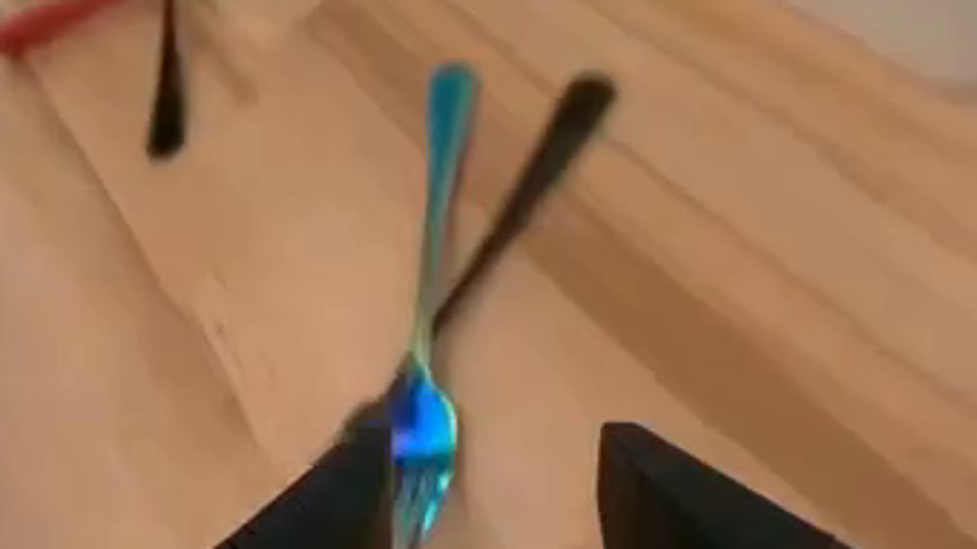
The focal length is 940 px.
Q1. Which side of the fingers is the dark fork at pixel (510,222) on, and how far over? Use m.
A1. right by 0.021m

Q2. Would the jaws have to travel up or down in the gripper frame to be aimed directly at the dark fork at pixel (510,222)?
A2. down

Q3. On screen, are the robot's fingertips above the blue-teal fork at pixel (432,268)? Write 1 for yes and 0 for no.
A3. 0

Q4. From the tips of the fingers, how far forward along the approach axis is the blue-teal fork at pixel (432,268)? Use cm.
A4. 21.2cm

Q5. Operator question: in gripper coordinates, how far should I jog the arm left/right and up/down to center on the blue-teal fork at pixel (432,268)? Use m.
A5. left by 0.006m / down by 0.049m

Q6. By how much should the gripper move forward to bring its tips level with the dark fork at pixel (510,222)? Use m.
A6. 0.216m

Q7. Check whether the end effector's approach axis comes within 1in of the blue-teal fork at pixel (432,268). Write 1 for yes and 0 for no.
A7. 0

